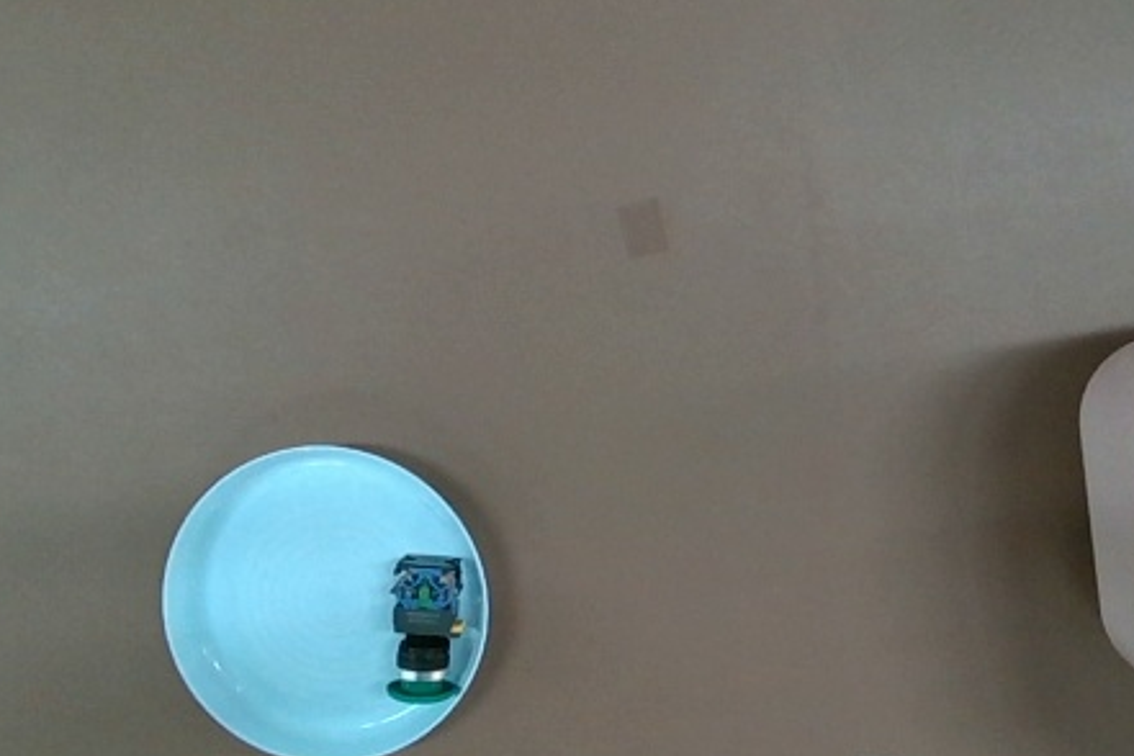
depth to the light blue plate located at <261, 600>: 58 cm
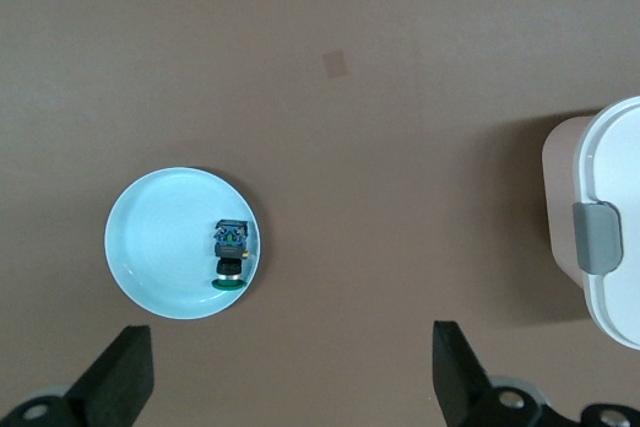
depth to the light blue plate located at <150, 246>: 58 cm
